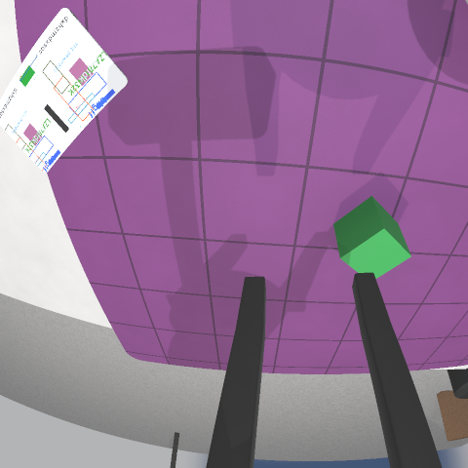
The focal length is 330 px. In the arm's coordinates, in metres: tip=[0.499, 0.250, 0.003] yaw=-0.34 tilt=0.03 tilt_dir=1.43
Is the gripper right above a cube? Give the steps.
Cube: pixel (370, 239)
Going straight down, the gripper lands at: (303, 211)
Error right in the image ≈ 0.033 m
Error up in the image ≈ 0.003 m
Image right, in the arm's axes = (cos(yaw), sin(yaw)) = (cos(-0.34), sin(-0.34)) = (0.943, -0.333)
Image up, in the arm's axes = (-sin(yaw), cos(yaw)) = (0.333, 0.943)
Move = error right * image right + error up * image up = 0.033 * (0.943, -0.333) + 0.003 * (0.333, 0.943) = (0.032, -0.008) m
Goal = tip + move = (0.499, 0.250) + (0.032, -0.008) = (0.531, 0.242) m
Distance to move = sqrt(0.032^2 + (-0.008)^2) = 0.033 m
Lined up (within 0.02 m)? 0.033 >= 0.02, so no
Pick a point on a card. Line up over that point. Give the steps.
Card: pixel (58, 90)
Going straight down, the gripper lands at: (303, 211)
Error right in the image ≈ -0.125 m
Error up in the image ≈ 0.085 m
Image right, in the arm's axes = (cos(yaw), sin(yaw)) = (cos(-0.34), sin(-0.34)) = (0.943, -0.333)
Image up, in the arm's axes = (-sin(yaw), cos(yaw)) = (0.333, 0.943)
Move = error right * image right + error up * image up = -0.125 * (0.943, -0.333) + 0.085 * (0.333, 0.943) = (-0.090, 0.122) m
Goal = tip + move = (0.499, 0.250) + (-0.090, 0.122) = (0.409, 0.372) m
Distance to move = sqrt((-0.090)^2 + 0.122^2) = 0.152 m
Lined up before moving (within 0.02 m)? 0.152 >= 0.02, so no
